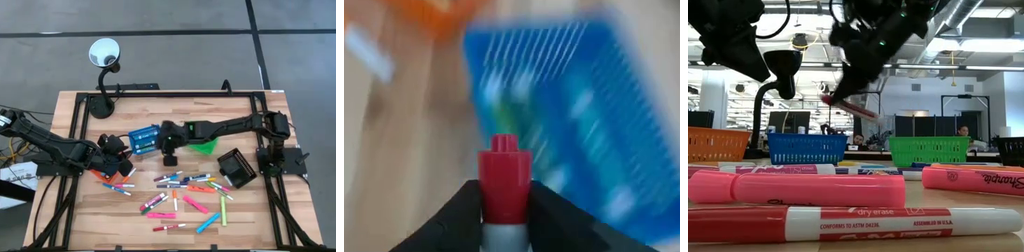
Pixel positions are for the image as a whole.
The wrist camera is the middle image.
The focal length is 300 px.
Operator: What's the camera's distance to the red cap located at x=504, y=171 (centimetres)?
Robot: about 9.4cm
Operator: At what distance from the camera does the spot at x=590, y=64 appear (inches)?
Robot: about 9.7in
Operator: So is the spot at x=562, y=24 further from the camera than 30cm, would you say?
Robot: no
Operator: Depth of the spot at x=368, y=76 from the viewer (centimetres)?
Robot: about 22.6cm
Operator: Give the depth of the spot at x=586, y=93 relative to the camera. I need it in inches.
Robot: about 9.9in
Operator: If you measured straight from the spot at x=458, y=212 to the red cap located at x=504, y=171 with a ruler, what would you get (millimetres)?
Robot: about 23mm
